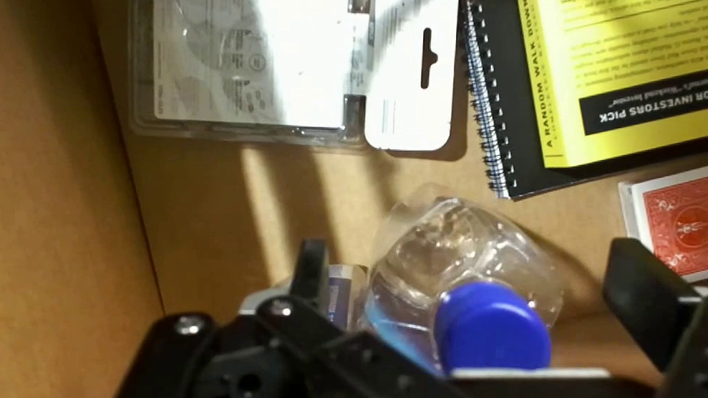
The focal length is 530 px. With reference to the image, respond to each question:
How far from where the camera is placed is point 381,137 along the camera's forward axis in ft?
0.952

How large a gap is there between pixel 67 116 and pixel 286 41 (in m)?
0.115

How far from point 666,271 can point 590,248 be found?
0.192 metres

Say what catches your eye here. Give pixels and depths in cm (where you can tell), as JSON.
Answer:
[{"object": "clear plastic package", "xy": [248, 50]}, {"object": "spiral notebook", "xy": [500, 129], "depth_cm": 30.0}, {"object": "blue cap", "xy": [494, 329]}, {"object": "yellow book", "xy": [670, 28], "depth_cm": 26.4}]

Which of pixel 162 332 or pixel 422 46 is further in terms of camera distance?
pixel 422 46

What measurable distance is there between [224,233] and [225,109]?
0.248 ft

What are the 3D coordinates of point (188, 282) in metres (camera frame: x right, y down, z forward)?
(-0.100, 0.051, 0.321)

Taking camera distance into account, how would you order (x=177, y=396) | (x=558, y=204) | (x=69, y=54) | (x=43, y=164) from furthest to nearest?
1. (x=558, y=204)
2. (x=69, y=54)
3. (x=43, y=164)
4. (x=177, y=396)

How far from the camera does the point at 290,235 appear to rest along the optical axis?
12.52 inches

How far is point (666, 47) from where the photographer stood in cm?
26.4

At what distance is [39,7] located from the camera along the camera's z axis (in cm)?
25.8

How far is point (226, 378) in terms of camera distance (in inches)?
4.41

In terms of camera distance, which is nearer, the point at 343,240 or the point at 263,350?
the point at 263,350

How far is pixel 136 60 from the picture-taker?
0.949 ft

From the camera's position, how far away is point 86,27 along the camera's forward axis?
0.300 meters

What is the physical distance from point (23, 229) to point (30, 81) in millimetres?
70

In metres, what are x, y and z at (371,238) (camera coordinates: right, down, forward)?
(0.011, 0.024, 0.317)

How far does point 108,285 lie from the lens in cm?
26.7
